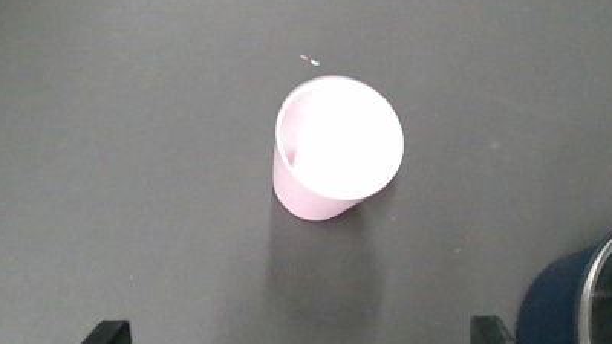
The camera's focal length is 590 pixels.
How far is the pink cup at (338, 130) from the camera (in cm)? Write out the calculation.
Actual size ≈ 8.1 cm
Edge pixels: (338, 77), (338, 213)
Size in the image = 213 - 77 = 136 px
Distance from the camera = focal length * actual size / size in the image = 590 * 8.1 / 136 = 35.1 cm
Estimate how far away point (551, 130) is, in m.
0.485
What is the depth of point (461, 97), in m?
0.476
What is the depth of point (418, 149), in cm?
44.8
